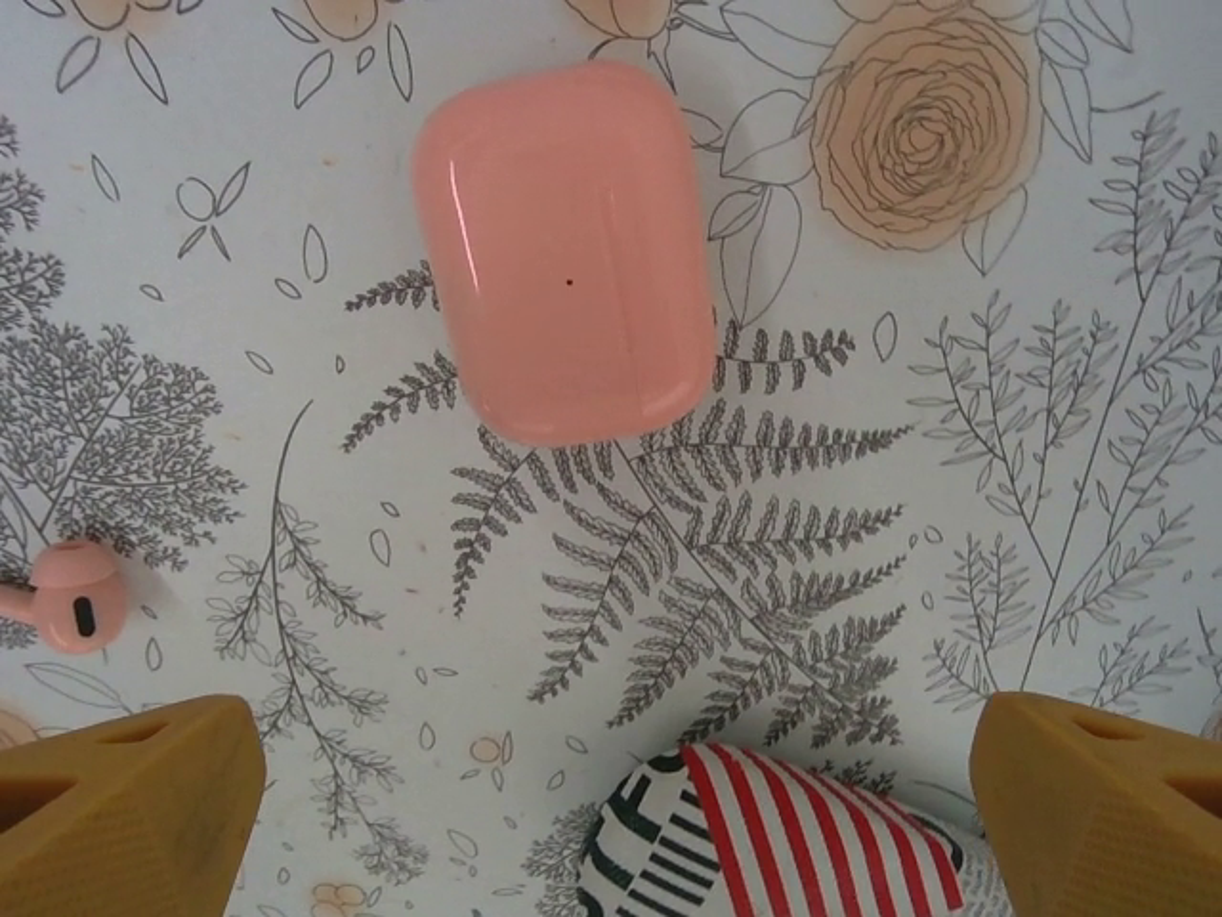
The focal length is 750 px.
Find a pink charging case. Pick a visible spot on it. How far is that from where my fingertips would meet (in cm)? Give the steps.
Where the fingertips would meet: at (617, 731), depth ≈ 9.4 cm
Pink charging case: at (554, 180), depth ≈ 11.1 cm
Ahead = object depth - fingertip depth = 11.1 - 9.4 = 1.7 cm
Right of the fingertips ≈ -0.9 cm
Down from the fingertips ≈ -7.5 cm
Total distance = sqrt(ahead^2 + right^2 + down^2) = sqrt(1.7^2 + (-0.9)^2 + (-7.5)^2) = 7.7 cm
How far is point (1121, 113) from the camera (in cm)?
12.9
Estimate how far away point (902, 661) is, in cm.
17.4
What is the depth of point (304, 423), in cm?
14.5
